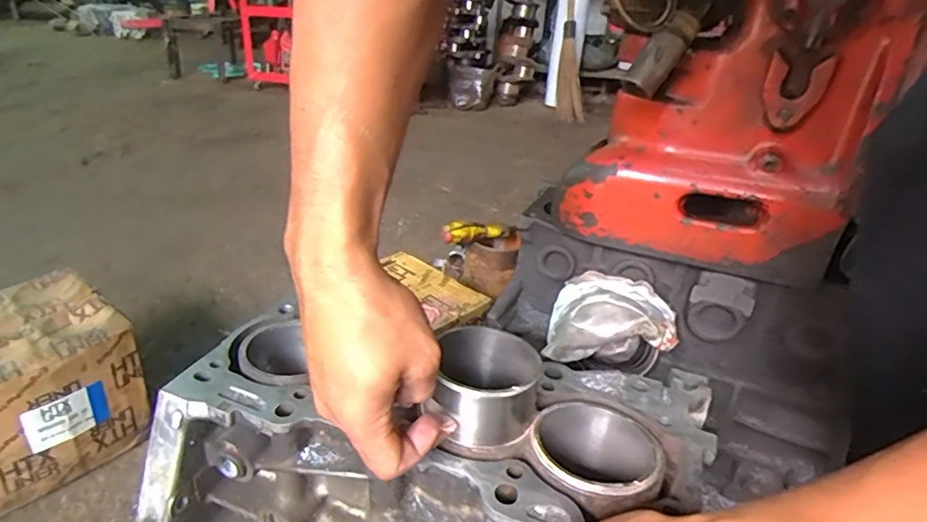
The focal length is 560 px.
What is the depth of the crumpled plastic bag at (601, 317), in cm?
66.2
